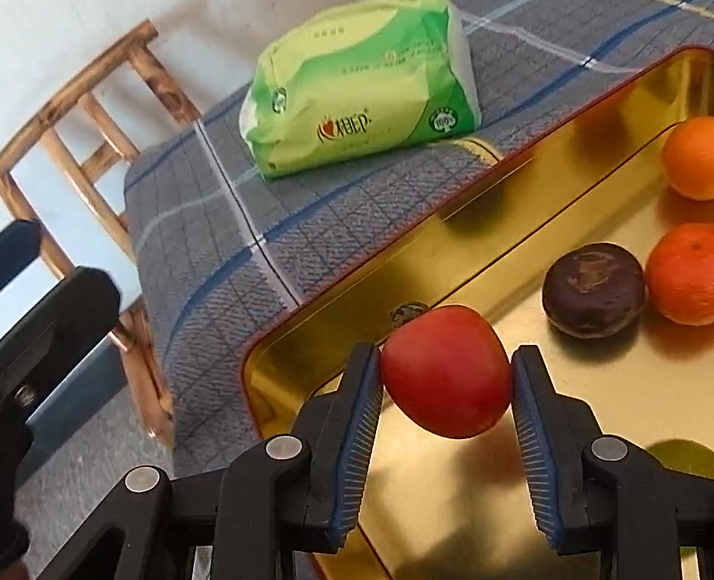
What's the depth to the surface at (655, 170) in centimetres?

approximately 18.4 cm

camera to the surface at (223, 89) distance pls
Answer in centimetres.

approximately 88.6 cm

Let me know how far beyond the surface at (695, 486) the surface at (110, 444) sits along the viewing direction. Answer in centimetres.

approximately 104.6 cm

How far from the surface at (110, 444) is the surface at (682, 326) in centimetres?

approximately 130.5 cm

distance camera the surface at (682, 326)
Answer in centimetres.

approximately 14.9 cm

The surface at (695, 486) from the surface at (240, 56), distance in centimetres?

approximately 98.6 cm

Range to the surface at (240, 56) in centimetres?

approximately 86.1 cm

